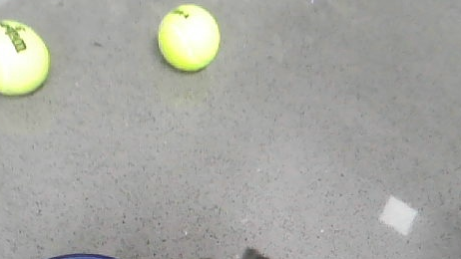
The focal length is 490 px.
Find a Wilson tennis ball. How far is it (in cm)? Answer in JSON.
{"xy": [10, 55], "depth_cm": 43.9}
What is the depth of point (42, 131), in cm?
47.4
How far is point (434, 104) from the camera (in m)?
0.61
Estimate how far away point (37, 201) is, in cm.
43.5
